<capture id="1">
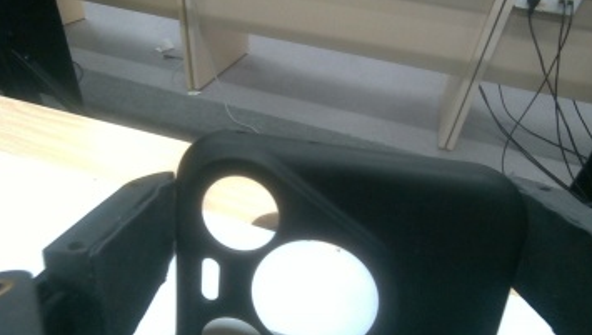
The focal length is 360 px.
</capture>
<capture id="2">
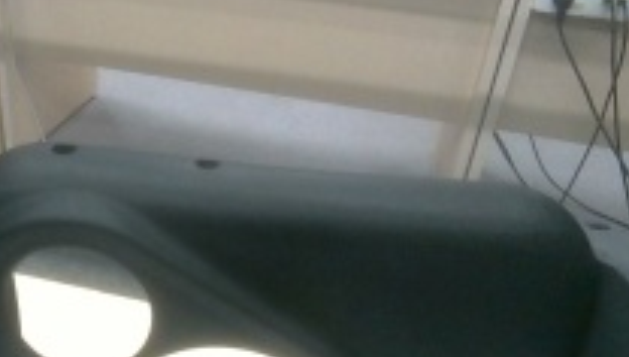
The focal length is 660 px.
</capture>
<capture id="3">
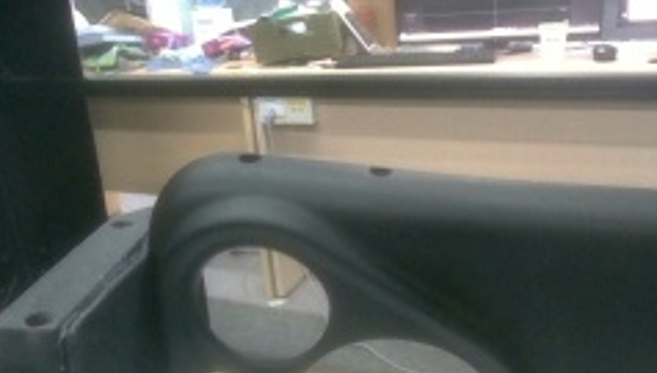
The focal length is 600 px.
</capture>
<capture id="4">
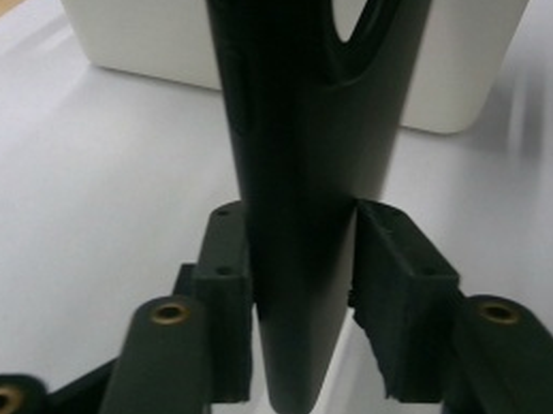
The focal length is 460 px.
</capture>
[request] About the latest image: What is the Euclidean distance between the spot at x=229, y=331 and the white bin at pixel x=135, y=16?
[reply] Approximately 0.25 metres
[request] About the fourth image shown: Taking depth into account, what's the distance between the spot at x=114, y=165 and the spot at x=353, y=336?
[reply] Approximately 0.16 metres
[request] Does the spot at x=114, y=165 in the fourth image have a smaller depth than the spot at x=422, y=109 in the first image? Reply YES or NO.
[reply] YES
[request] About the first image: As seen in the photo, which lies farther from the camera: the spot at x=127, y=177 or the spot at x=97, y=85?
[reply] The spot at x=97, y=85
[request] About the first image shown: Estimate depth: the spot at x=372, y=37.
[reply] Approximately 1.40 metres
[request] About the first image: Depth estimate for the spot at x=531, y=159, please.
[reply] Approximately 1.54 metres
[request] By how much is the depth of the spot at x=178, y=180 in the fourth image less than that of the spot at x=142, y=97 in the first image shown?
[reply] 1.43 metres
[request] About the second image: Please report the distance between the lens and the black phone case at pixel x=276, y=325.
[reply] Approximately 0.08 metres
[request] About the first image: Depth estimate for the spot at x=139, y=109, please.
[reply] Approximately 1.61 metres
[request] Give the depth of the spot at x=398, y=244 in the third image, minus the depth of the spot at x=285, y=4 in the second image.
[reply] -1.40 metres
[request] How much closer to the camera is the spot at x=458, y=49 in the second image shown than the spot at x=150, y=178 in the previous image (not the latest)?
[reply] 0.54 metres
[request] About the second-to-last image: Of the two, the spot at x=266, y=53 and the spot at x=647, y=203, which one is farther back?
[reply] The spot at x=266, y=53
